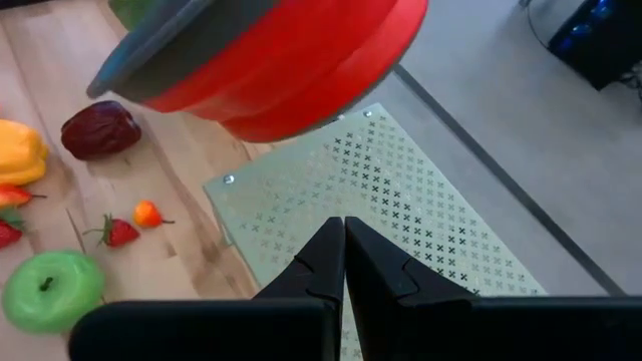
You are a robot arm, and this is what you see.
Suppose a toy car drives from the green apple straight to the photo's left side. Does it have to cross the middle of the photo?
Answer:
no
If the camera swivels sideways, in which direction, left or right, does the green apple get centred before it is lost?
Answer:
left
